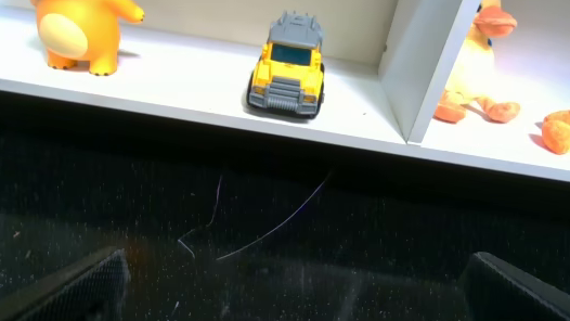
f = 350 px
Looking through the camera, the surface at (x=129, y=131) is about 42.0 cm away.
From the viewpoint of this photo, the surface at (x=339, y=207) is 36.2 cm away.
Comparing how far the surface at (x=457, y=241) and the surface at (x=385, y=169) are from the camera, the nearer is the surface at (x=457, y=241).
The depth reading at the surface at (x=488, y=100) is 34.3 cm.
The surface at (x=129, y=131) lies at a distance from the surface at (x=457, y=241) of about 38.3 cm.
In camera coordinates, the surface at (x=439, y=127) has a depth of 32.1 cm.
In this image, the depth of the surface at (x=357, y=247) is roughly 31.8 cm.
